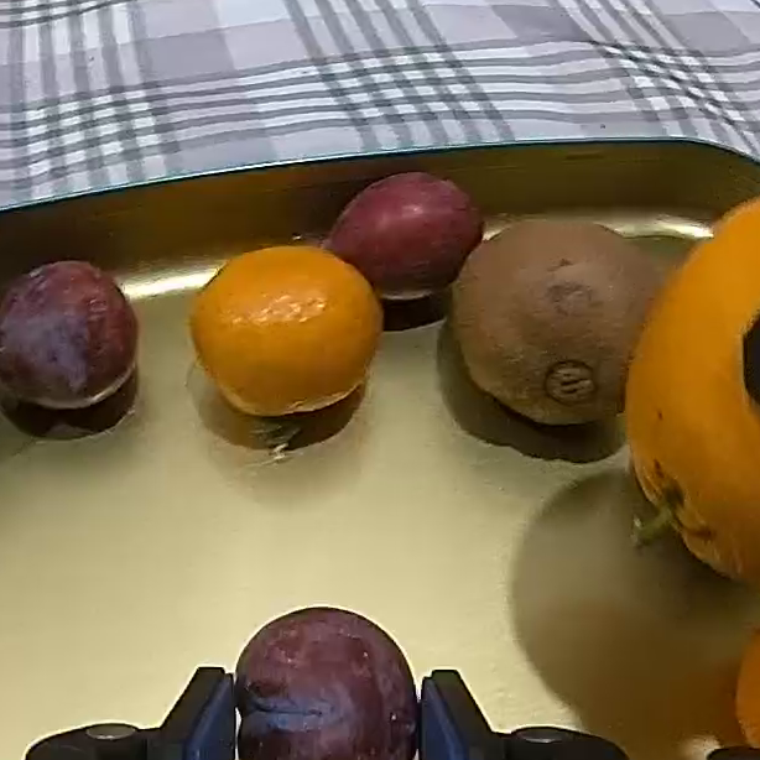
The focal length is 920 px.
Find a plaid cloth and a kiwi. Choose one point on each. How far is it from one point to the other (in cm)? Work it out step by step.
Plaid cloth: pixel (267, 30), depth ~ 29.2 cm
Kiwi: pixel (552, 338), depth ~ 20.2 cm
Difference in the image plane ~ 14.2 cm
Depth difference = 29.2 - 20.2 = 9.0 cm
Straight-line distance = sqrt(difference in the image plane**2 + depth difference**2) = sqrt(14.2**2 + 9.0**2) = 16.8 cm
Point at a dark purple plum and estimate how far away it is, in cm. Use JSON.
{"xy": [324, 713], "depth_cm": 14.5}
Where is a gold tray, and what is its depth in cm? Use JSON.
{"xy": [79, 562], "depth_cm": 21.1}
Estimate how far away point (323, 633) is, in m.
0.15
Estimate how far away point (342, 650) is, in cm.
14.9
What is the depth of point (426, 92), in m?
0.27
